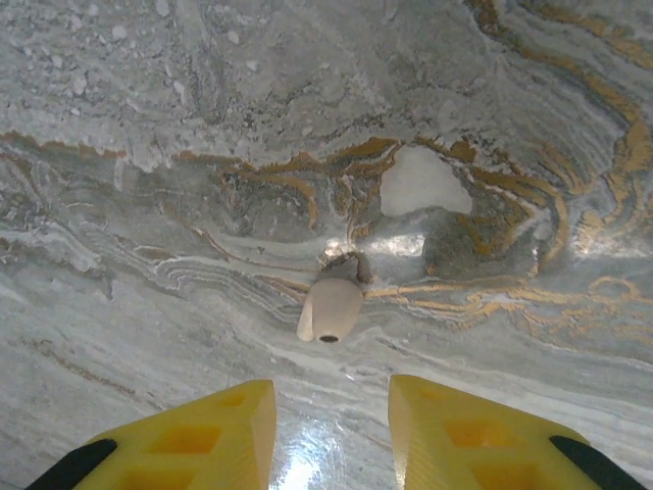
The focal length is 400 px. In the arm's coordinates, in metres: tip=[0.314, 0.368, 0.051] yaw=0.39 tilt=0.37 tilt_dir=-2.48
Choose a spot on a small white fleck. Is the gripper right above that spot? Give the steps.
Small white fleck: pixel (118, 33)
Where the gripper would land: (365, 321)
Gap right in the image ≈ -0.065 m
Gap up in the image ≈ 0.073 m
Image right, in the arm's axes = (cos(yaw), sin(yaw)) = (cos(0.39), sin(0.39)) = (0.925, 0.380)
Image up, in the arm's axes = (-sin(yaw), cos(yaw)) = (-0.380, 0.925)
Move = gap right × image right + gap up × image up = -0.065 × (0.925, 0.380) + 0.073 × (-0.380, 0.925) = (-0.088, 0.043) m
New position = tip + move = (0.314, 0.368) + (-0.088, 0.043) = (0.226, 0.411) m
Distance to move = √((-0.088)² + 0.043²) = 0.098 m
Lined up (within 0.02 m)? 0.098 ≥ 0.02, so no
